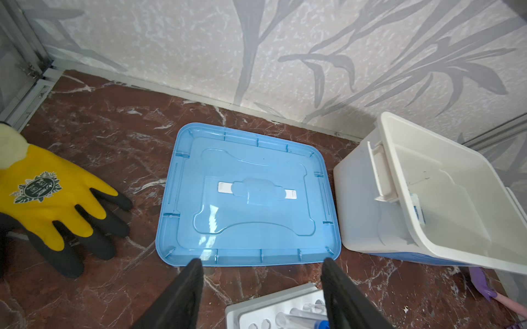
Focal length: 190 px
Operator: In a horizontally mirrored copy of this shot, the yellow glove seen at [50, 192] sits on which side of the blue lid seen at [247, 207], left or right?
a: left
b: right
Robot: b
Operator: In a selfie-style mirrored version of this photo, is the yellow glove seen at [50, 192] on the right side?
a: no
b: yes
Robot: b
